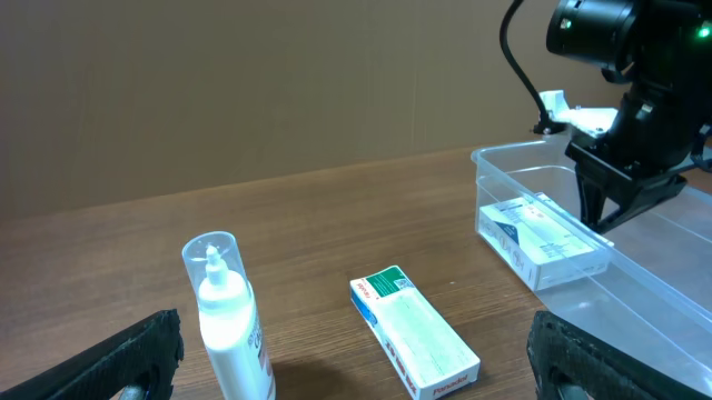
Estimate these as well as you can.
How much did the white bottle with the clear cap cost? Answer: Can't tell from the photo.
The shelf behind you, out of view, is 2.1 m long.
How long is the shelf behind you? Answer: The shelf behind me is 2.1 m long.
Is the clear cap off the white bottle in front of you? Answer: No, it's on.
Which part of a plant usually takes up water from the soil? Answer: The roots
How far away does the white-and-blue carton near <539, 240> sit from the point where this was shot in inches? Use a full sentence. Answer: From the look of it, the white-and-blue carton near <539, 240> is 13.1 inches from the camera.
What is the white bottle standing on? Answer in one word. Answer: Table
